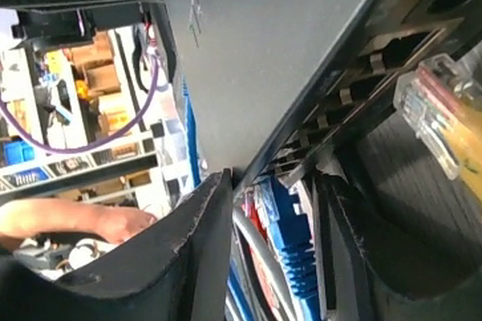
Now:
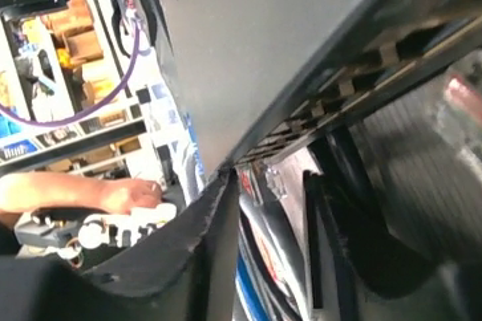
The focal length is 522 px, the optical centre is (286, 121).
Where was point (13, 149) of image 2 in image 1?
[25, 176]
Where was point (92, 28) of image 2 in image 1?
[111, 62]
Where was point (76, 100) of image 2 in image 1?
[90, 130]
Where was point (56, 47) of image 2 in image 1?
[75, 78]
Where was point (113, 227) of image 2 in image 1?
hidden
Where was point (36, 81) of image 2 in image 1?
[53, 110]
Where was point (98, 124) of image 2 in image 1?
[110, 156]
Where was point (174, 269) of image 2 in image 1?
on the gripper
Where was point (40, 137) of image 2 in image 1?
[52, 165]
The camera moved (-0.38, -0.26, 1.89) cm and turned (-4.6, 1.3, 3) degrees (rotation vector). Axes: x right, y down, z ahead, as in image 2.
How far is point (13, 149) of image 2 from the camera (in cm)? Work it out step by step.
Same point in image 1: (25, 176)
Lens distortion: small
Without the rotation = (25, 176) rotated by (4.6, -1.3, -3) degrees = (14, 148)
Parallax in x = 14 - 13 = 1 px, too small to triangulate
Estimated depth ≈ 332.1 cm
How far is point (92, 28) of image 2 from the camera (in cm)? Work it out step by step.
Same point in image 1: (111, 62)
Lens distortion: small
Without the rotation = (111, 62) rotated by (4.6, -1.3, -3) degrees = (92, 28)
Parallax in x = 92 - 92 = 0 px, too small to triangulate
Estimated depth ≈ 332.7 cm
